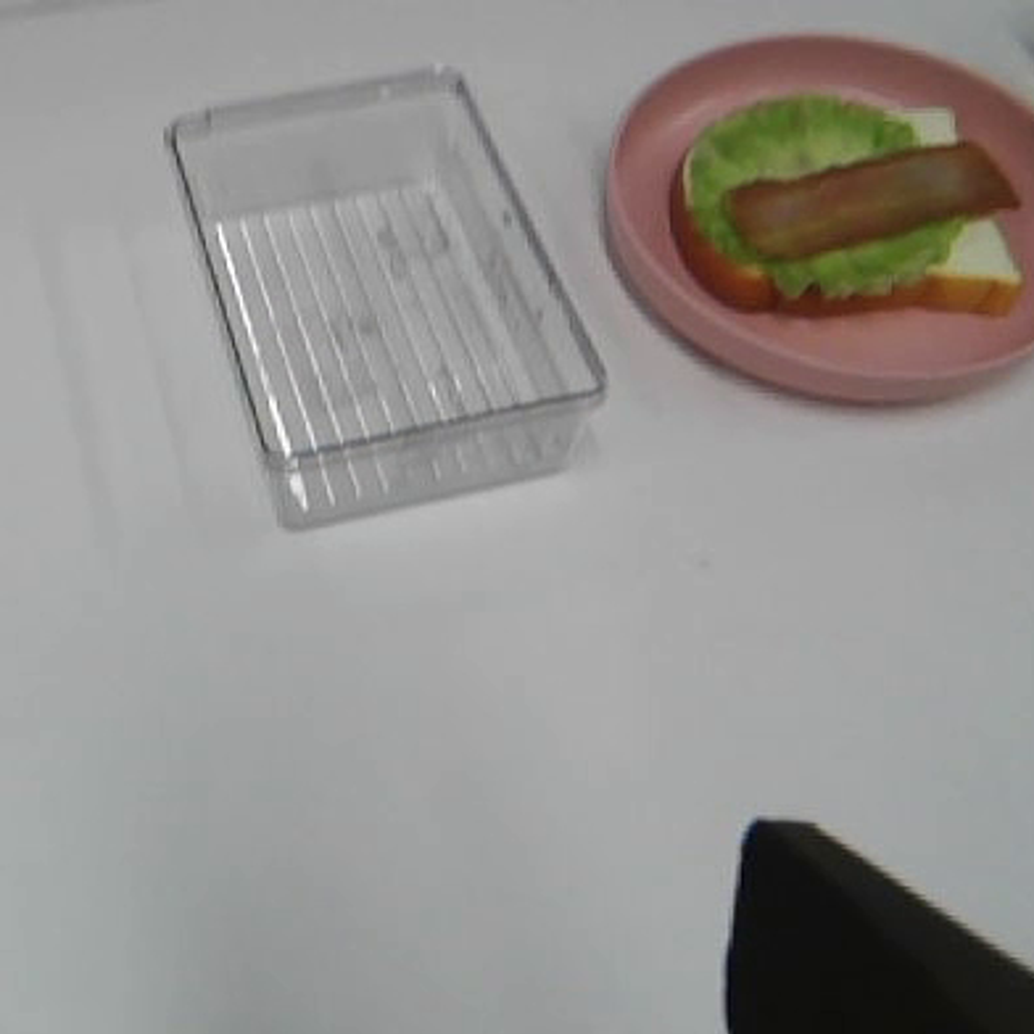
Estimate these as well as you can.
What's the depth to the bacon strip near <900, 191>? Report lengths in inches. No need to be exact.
22
